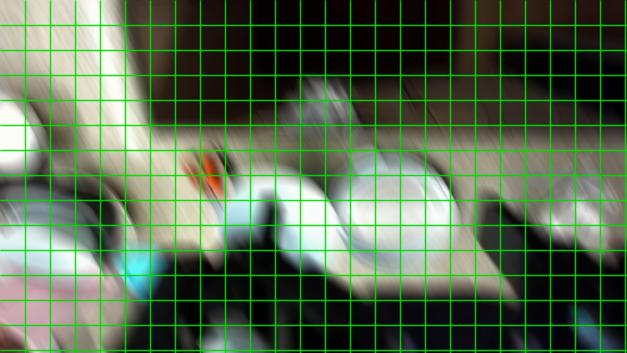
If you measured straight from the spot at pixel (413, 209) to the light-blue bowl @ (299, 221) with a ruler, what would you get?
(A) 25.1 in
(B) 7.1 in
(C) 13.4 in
(B) 7.1 in
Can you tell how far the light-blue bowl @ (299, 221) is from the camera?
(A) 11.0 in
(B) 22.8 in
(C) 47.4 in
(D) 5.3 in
(B) 22.8 in
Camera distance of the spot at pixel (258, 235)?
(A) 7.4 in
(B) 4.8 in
(B) 4.8 in
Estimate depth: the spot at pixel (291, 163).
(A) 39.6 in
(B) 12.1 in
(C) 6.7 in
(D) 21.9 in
(D) 21.9 in
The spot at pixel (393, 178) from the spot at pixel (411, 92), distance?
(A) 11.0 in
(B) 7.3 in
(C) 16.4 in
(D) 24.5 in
(C) 16.4 in
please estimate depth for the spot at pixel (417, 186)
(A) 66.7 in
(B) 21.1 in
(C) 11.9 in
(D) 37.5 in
(B) 21.1 in
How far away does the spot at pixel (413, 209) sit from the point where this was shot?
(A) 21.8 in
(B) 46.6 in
(A) 21.8 in
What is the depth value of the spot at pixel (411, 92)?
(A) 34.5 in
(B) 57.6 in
(A) 34.5 in
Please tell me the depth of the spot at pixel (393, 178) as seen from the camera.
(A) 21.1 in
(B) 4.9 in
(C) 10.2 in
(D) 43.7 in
(A) 21.1 in
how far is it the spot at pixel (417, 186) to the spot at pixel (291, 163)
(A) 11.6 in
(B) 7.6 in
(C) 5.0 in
(B) 7.6 in
